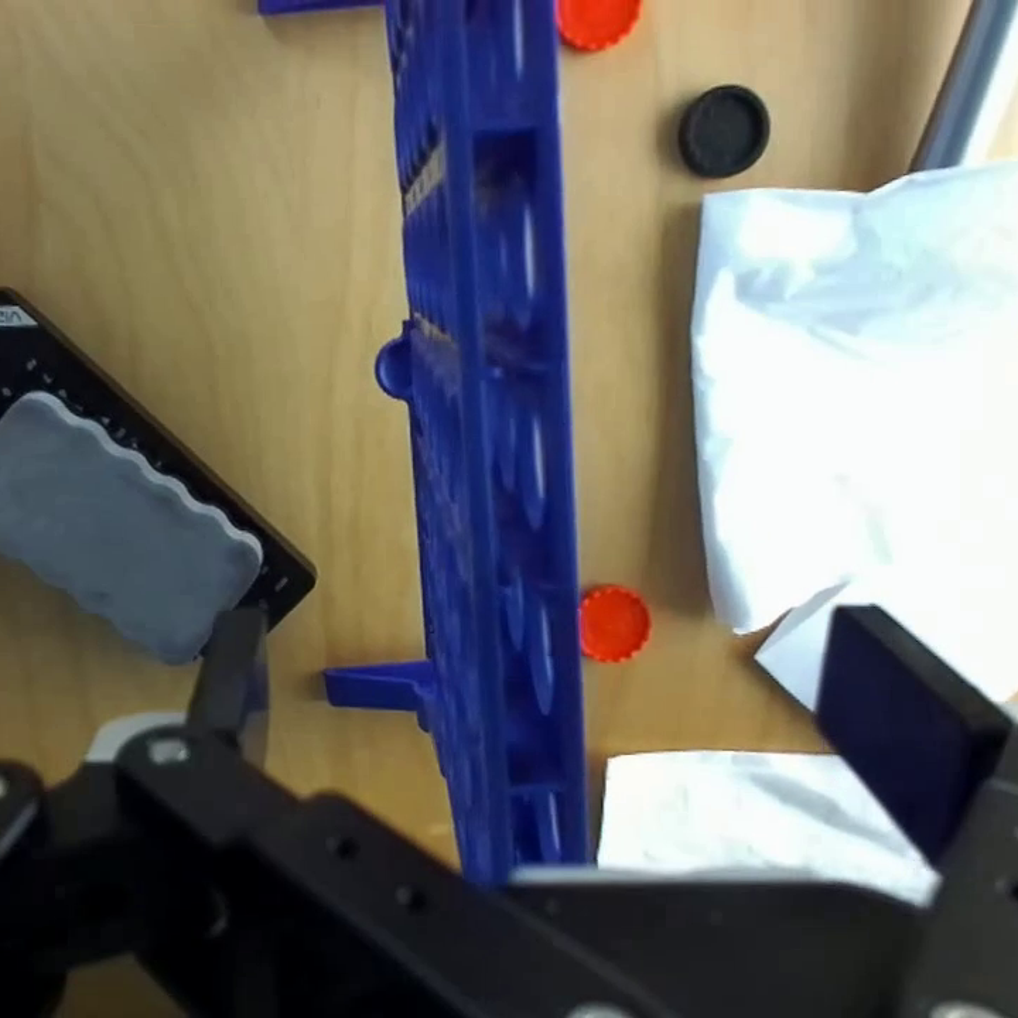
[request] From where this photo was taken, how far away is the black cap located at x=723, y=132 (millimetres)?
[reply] It's about 361 mm away.
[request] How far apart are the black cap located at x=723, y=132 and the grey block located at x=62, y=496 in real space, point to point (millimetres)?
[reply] I'd say 263 mm.
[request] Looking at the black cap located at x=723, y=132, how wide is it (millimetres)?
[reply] 32 mm wide.
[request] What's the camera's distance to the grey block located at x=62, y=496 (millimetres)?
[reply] About 363 mm from the camera.
